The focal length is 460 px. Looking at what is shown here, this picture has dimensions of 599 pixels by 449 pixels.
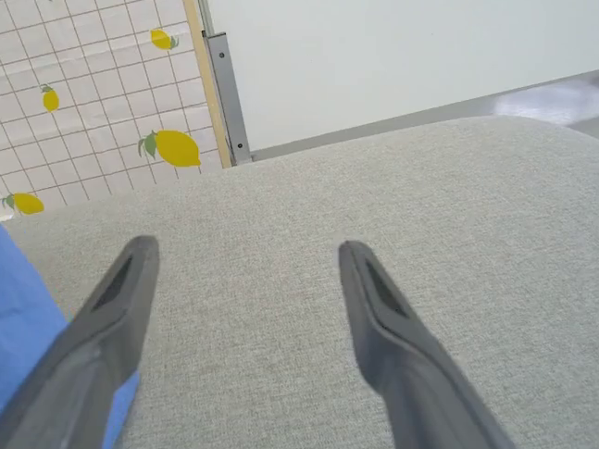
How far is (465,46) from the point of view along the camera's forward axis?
1.09m

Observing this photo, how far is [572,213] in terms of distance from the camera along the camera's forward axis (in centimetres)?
30.6

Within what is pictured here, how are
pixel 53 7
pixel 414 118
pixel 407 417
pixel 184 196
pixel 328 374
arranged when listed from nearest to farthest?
pixel 407 417, pixel 328 374, pixel 184 196, pixel 53 7, pixel 414 118

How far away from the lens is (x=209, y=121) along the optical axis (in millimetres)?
870

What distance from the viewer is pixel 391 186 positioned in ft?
1.14

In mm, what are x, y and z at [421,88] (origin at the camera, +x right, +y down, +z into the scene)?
(285, -321, 1120)

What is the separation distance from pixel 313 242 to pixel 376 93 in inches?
34.65

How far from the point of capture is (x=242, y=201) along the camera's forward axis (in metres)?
0.35

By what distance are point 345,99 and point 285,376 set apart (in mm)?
957

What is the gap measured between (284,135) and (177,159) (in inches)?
12.00

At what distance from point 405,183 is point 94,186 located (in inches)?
28.28

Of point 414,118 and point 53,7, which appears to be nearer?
point 53,7

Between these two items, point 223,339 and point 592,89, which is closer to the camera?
point 223,339

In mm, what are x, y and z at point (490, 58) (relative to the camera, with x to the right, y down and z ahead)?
(440, -386, 1121)

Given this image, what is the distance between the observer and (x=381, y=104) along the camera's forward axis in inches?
43.91

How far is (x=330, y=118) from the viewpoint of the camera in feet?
3.62

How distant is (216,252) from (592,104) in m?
1.24

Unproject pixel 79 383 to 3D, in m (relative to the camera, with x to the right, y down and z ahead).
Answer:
(-0.033, 0.024, 0.066)

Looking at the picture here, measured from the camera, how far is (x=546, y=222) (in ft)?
0.99

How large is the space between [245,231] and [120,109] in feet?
2.05

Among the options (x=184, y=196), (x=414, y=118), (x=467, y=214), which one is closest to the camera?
(x=467, y=214)

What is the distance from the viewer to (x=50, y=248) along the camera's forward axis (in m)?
0.32

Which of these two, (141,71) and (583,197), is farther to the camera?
(141,71)
